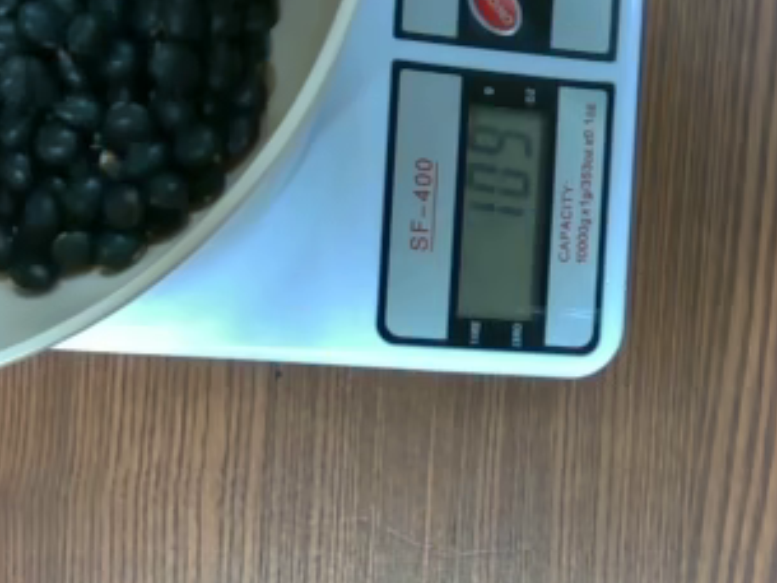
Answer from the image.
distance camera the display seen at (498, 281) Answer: 20.3 cm.
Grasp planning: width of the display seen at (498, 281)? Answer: 1.9 cm.
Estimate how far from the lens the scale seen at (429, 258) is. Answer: 20.0 cm.
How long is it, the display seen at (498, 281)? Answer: 5.1 cm.
